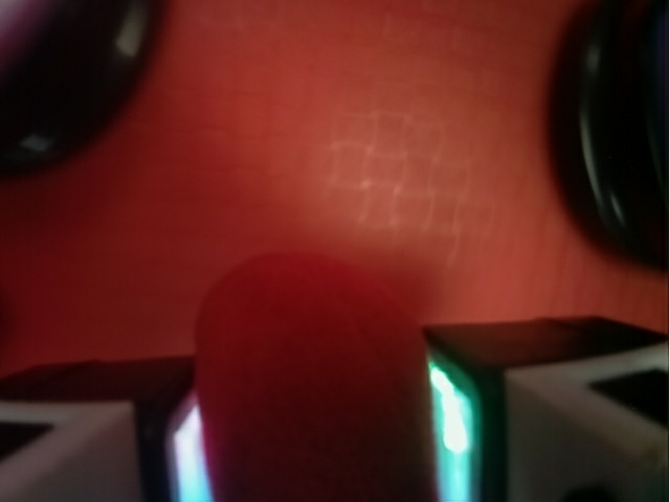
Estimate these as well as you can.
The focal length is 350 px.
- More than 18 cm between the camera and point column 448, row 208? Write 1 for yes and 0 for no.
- 0
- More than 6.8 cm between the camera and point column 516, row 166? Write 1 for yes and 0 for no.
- 1
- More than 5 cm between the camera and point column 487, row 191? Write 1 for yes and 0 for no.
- 1
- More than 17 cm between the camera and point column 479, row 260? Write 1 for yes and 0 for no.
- 0
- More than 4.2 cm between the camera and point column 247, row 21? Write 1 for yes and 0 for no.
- 1
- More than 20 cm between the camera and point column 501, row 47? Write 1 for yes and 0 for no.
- 0
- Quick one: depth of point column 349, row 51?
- 8.9 cm
